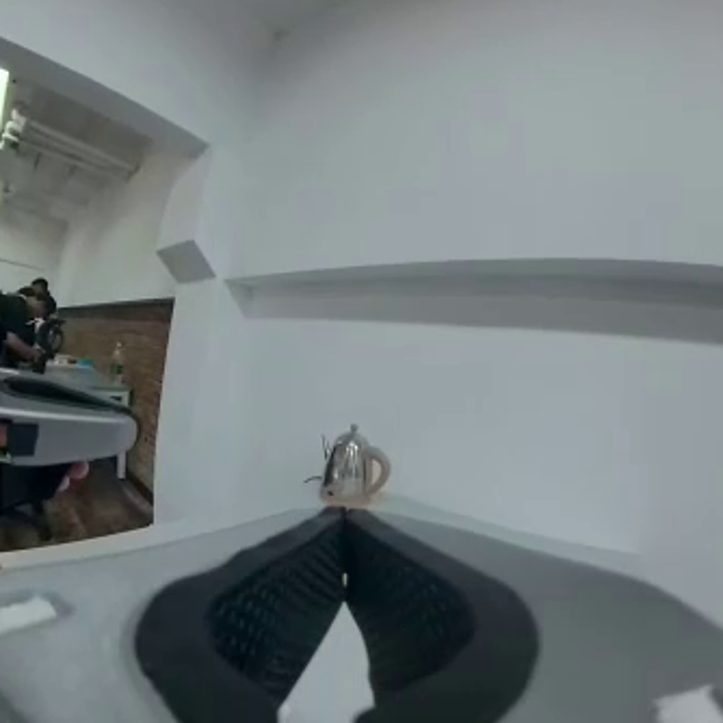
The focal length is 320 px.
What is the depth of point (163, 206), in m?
1.903
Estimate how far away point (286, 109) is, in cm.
120.0
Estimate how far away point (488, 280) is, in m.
0.822
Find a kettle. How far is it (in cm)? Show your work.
Position in the image: (349, 462)
Endpoints: (326, 451), (373, 499)
Apparent size = √((373 - 326)² + (499 - 451)²) = 67 px
Physical size ≈ 18.8 cm
Depth = focal length × physical size / apparent size = 320 × 18.8 / 67 = 89.8 cm
